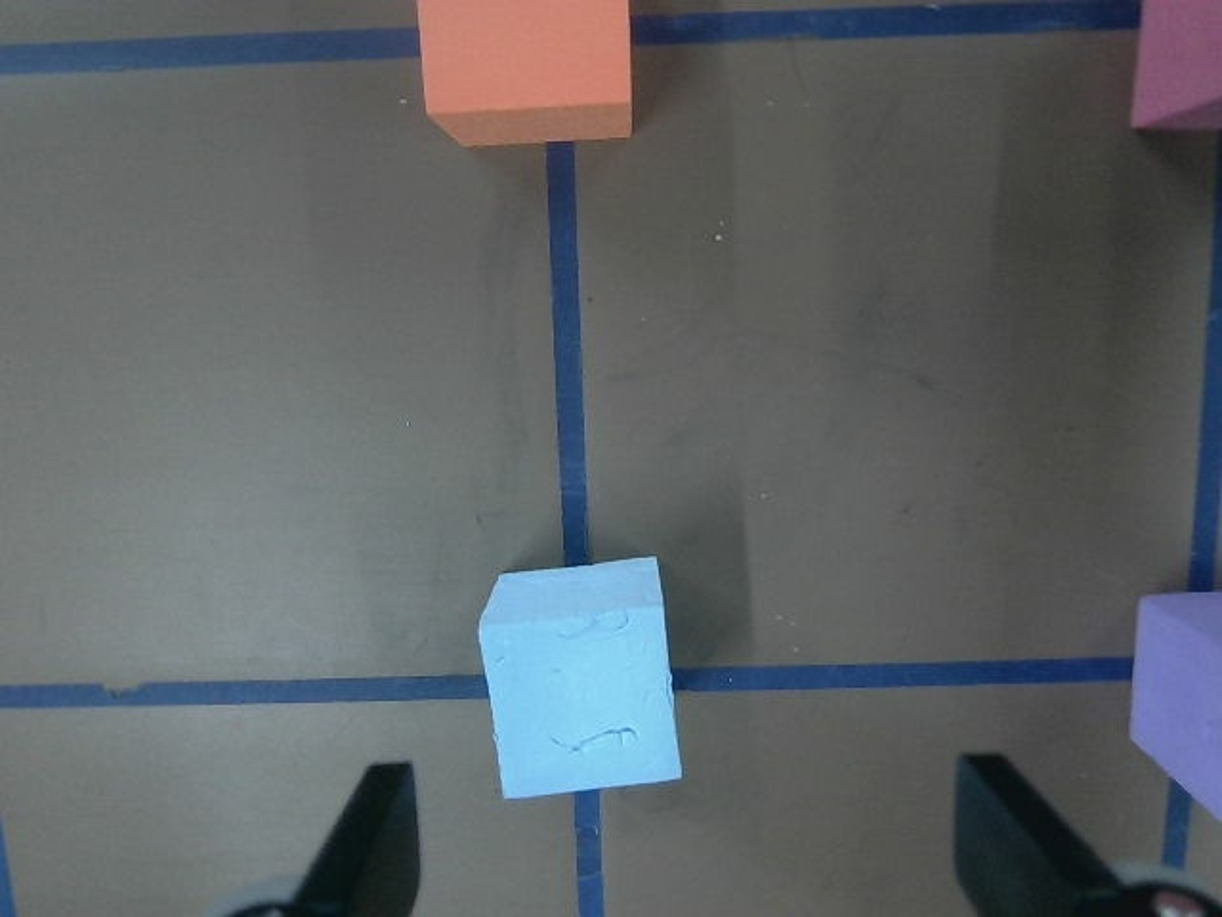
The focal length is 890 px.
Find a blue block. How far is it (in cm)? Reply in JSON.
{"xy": [575, 635], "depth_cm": 28.2}
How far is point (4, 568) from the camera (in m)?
0.342
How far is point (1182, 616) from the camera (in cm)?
31.8
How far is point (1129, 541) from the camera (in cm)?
33.4
